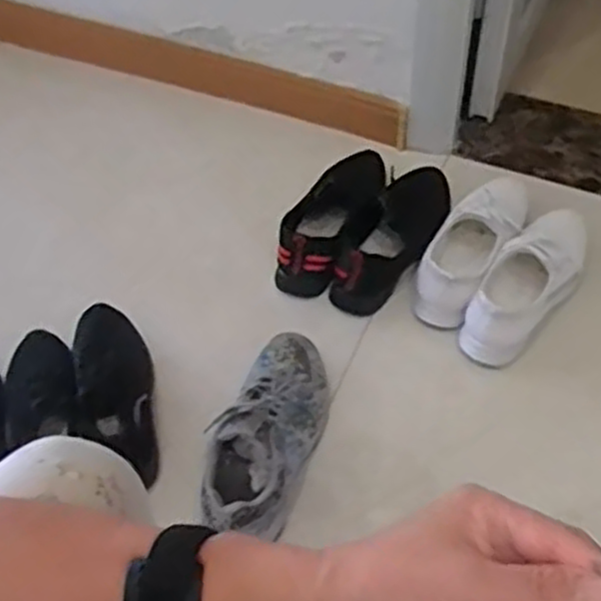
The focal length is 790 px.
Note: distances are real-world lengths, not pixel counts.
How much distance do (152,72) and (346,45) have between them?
1.284ft

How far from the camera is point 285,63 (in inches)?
48.77

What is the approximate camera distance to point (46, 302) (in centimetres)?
109.8

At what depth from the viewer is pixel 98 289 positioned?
109.7cm

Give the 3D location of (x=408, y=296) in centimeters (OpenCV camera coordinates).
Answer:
(14.4, -0.5, 105.4)

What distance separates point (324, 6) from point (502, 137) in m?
0.332

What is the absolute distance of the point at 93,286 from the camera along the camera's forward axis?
1.101 metres

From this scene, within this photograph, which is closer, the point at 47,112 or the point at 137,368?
the point at 137,368

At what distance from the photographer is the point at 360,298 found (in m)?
1.036

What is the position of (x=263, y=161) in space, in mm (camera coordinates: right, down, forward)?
(-55, -201, 1175)

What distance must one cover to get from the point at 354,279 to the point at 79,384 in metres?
0.363

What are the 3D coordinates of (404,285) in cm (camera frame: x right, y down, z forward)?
(13.9, -1.9, 105.8)

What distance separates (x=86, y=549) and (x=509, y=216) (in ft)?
2.662

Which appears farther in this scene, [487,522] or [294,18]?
[294,18]

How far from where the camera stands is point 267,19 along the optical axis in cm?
117.7

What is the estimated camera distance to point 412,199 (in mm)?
1107

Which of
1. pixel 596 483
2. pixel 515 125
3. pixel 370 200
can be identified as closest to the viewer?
pixel 596 483

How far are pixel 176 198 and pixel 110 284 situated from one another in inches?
6.47

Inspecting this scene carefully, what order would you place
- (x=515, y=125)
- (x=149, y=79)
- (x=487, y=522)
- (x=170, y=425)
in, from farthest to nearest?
(x=149, y=79) → (x=515, y=125) → (x=170, y=425) → (x=487, y=522)

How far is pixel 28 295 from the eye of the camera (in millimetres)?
1109

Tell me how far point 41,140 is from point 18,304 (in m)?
0.309

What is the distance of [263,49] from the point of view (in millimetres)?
1231

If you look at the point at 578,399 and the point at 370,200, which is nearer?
the point at 578,399
